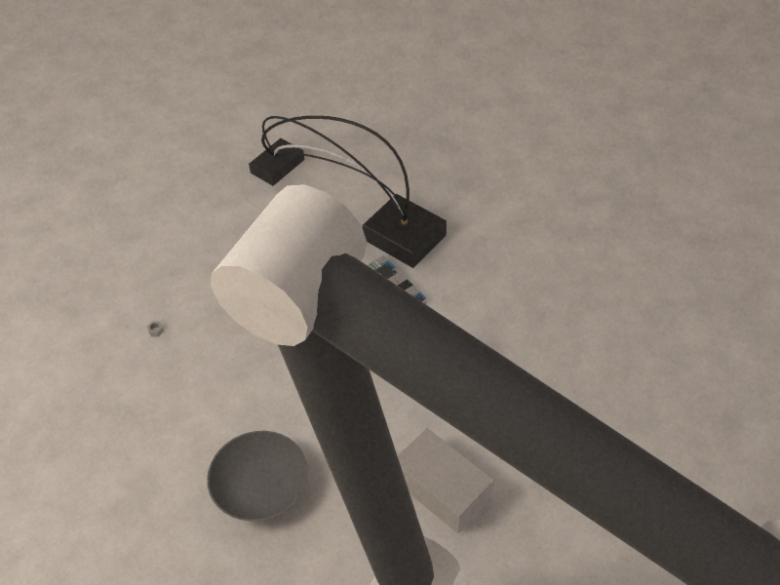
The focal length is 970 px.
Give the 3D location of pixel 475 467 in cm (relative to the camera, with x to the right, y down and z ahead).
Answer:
(13.3, 27.4, 151.0)

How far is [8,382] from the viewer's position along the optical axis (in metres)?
1.709

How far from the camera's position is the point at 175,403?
65.89 inches

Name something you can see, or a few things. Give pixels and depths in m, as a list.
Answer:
- bowl (257,476): 1.576 m

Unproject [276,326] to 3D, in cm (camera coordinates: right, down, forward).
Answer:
(-9.6, 2.8, 81.5)

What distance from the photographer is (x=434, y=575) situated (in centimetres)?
122.3

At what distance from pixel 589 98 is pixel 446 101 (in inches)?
12.57

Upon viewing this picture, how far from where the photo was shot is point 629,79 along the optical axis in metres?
2.192

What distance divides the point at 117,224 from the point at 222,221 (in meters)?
0.213

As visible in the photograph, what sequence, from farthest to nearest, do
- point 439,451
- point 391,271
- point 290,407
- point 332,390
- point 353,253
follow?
point 391,271, point 290,407, point 439,451, point 332,390, point 353,253

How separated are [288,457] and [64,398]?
42.4 centimetres

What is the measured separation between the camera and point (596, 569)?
1466mm

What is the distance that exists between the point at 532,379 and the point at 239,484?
88.3cm

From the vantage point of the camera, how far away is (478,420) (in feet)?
2.571

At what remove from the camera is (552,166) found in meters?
2.020

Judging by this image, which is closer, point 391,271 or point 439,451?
point 439,451

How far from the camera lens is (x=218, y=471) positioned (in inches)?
61.28

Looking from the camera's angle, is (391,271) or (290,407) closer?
(290,407)
